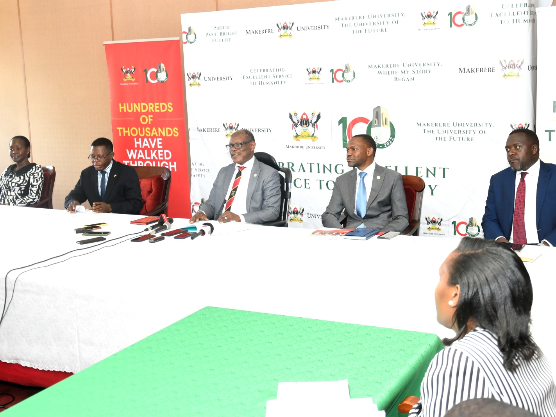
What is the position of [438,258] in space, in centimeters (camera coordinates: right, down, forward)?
(73, 23, 255)

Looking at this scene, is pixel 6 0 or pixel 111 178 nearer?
pixel 111 178

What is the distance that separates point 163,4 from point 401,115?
122 inches

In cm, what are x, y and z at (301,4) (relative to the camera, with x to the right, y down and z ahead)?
(20, -179, 496)

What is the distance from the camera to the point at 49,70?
7.14 m

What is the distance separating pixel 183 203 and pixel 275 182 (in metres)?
2.23

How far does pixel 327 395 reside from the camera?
1.27 meters

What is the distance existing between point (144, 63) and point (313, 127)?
81.2 inches

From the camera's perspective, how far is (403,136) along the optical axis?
4.76 m

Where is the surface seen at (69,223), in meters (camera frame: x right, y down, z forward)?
(-1.37, 0.10, 3.75)

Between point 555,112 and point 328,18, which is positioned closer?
point 555,112

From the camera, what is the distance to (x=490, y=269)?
115 centimetres

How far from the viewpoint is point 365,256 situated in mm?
2680

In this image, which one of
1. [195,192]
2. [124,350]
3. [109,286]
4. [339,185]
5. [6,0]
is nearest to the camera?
[124,350]

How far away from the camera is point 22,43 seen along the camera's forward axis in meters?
7.27

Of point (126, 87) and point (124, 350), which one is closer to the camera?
point (124, 350)

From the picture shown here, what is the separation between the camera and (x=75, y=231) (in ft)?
11.3

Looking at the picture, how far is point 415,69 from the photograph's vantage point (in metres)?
4.63

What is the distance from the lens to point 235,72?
535cm

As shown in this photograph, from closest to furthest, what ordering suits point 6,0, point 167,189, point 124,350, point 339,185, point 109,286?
point 124,350, point 109,286, point 339,185, point 167,189, point 6,0

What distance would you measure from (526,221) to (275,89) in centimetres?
256

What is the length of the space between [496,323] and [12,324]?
225cm

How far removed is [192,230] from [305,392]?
212cm
